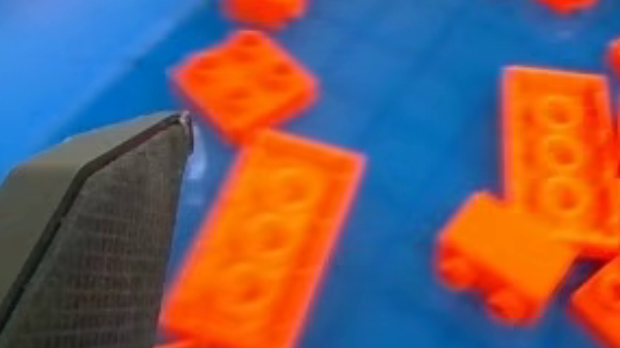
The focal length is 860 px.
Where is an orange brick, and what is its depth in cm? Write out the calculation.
Position in the image: (242, 292)
Edges: (205, 221), (323, 267)
Apparent size = √((323 − 205)² + (267 − 221)²) = 127 px
True size ≈ 3.2 cm
Distance = focal length × true size / apparent size = 860 × 3.2 / 127 = 21.7 cm
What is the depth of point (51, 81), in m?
0.234
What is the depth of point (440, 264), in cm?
22.0
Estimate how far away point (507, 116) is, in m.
0.249
